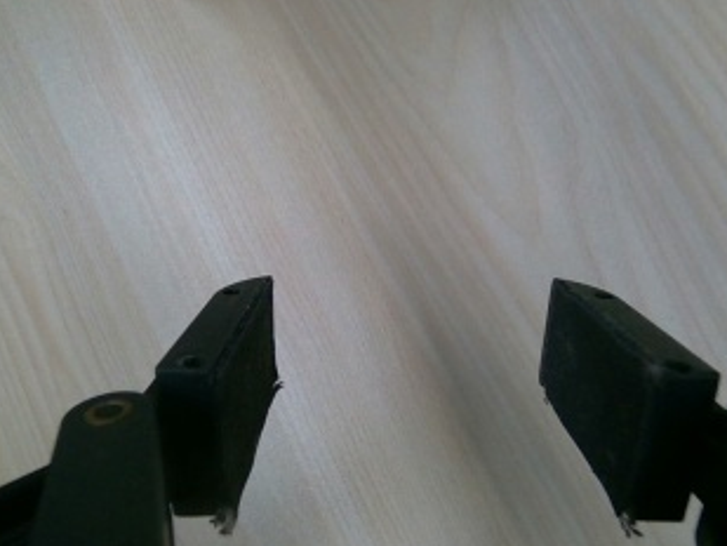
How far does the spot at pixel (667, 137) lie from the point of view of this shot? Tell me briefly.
The camera sees the spot at pixel (667, 137) at a depth of 16.5 cm.
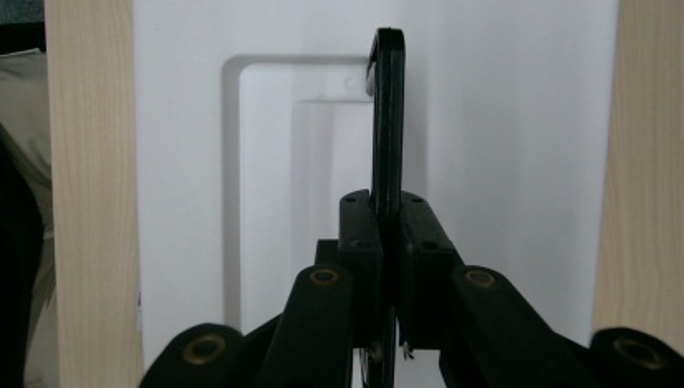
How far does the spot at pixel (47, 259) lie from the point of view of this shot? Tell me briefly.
The camera sees the spot at pixel (47, 259) at a depth of 37.9 cm.
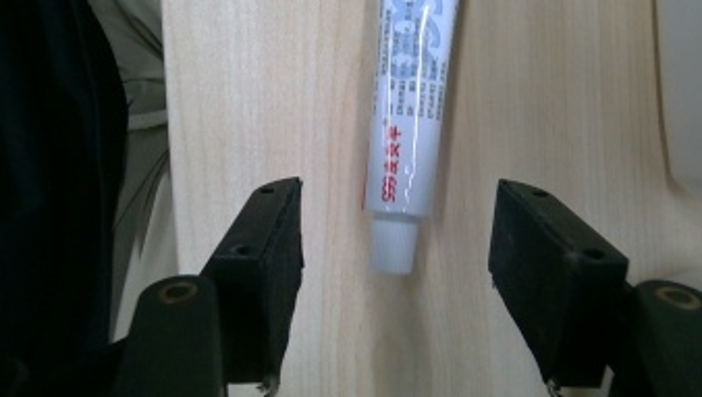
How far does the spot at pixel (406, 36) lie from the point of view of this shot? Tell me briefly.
The camera sees the spot at pixel (406, 36) at a depth of 13.4 cm.
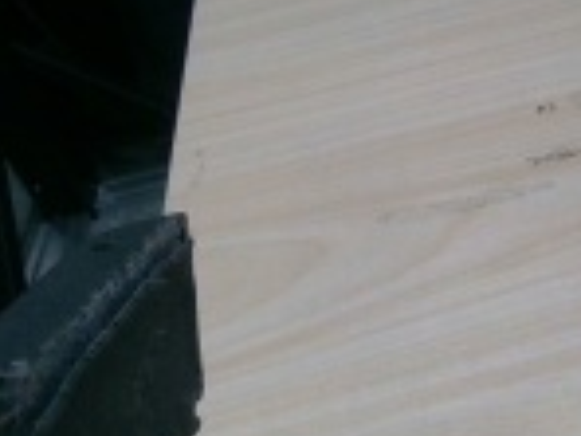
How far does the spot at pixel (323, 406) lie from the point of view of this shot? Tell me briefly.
The camera sees the spot at pixel (323, 406) at a depth of 21.0 cm.
